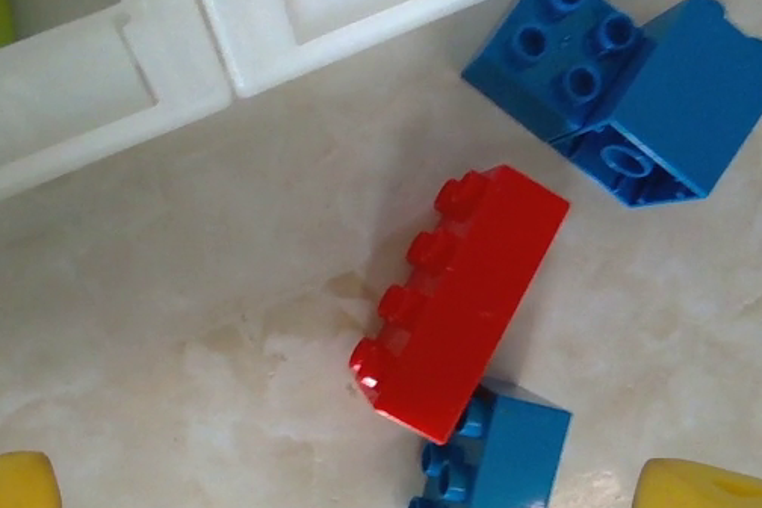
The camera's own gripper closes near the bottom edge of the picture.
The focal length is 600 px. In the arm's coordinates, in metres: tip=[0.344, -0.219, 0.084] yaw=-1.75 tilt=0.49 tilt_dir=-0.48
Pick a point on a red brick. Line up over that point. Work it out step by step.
Red brick: at (461, 298)
Spot straight below the gripper: (304, 397)
Error right in the picture ≈ 0.032 m
Error up in the picture ≈ 0.028 m
Picture right, in the arm's axes = (cos(yaw), sin(yaw)) = (cos(-1.75), sin(-1.75)) = (-0.178, -0.984)
Picture up, in the arm's axes = (-sin(yaw), cos(yaw)) = (0.984, -0.178)
Move = error right * picture right + error up * picture up = 0.032 * (-0.178, -0.984) + 0.028 * (0.984, -0.178) = (0.022, -0.036) m
Target = tip + move = (0.344, -0.219) + (0.022, -0.036) = (0.366, -0.255) m
Length of the move = sqrt(0.022^2 + (-0.036)^2) = 0.042 m
Lined up already (within 0.02 m)? 0.042 >= 0.02, so no
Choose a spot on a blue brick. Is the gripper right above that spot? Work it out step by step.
Blue brick: at (495, 492)
Spot straight below the gripper: (304, 397)
Error right in the picture ≈ 0.042 m
Error up in the picture ≈ -0.017 m
Picture right, in the arm's axes = (cos(yaw), sin(yaw)) = (cos(-1.75), sin(-1.75)) = (-0.178, -0.984)
Picture up, in the arm's axes = (-sin(yaw), cos(yaw)) = (0.984, -0.178)
Move = error right * picture right + error up * picture up = 0.042 * (-0.178, -0.984) + (-0.017) * (0.984, -0.178) = (-0.024, -0.038) m
Target = tip + move = (0.344, -0.219) + (-0.024, -0.038) = (0.320, -0.257) m
Length of the move = sqrt((-0.024)^2 + (-0.038)^2) = 0.045 m
Lined up (within 0.02 m)? 0.045 >= 0.02, so no
